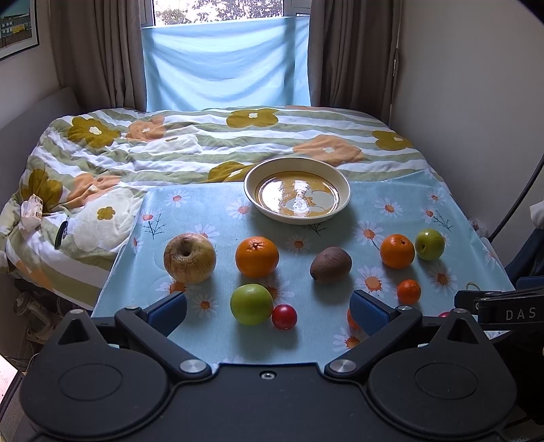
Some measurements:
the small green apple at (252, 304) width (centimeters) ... 5.1
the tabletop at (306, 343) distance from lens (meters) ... 0.290
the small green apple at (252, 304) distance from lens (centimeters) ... 28.6
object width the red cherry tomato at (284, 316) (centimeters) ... 3.2
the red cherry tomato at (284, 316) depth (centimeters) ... 29.4
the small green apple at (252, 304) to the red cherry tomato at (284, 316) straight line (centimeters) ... 4.2
